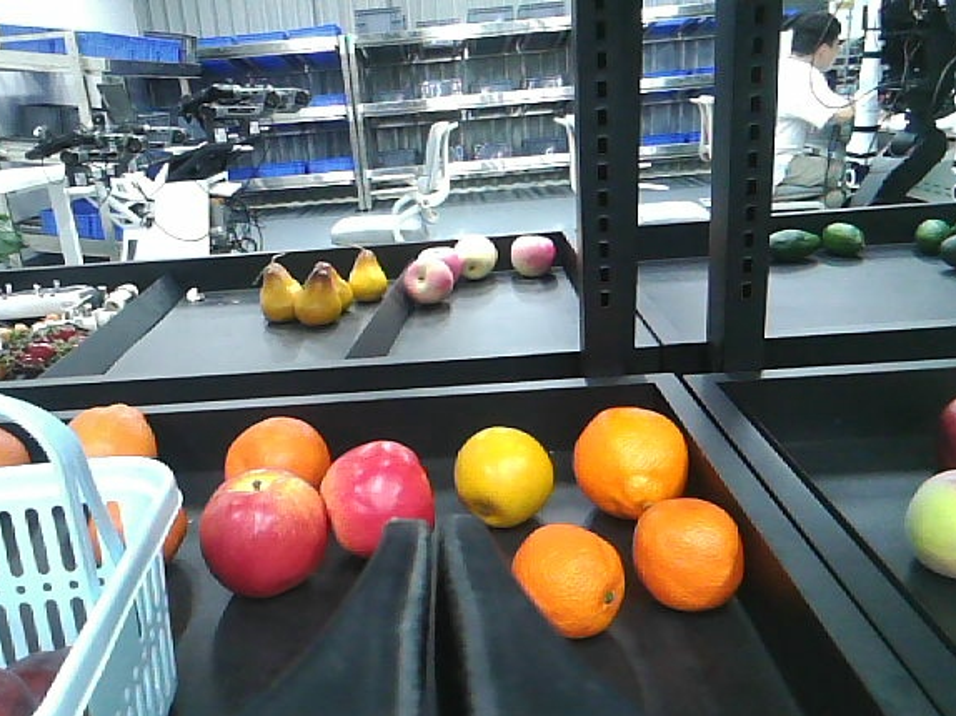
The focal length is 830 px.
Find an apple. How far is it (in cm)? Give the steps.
Position in the image: (262, 528)
Edges: (200, 533), (328, 533)
Size in pixels = 328 - 200 = 128 px
Physical size: about 9.3 cm
Depth = focal length * physical size / size in pixels = 830 * 9.3 / 128 = 60.3 cm
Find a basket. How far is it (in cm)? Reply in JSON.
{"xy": [4, 583], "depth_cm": 51.9}
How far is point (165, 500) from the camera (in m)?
0.465
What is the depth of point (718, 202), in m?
0.760
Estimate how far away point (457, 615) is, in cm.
9.4
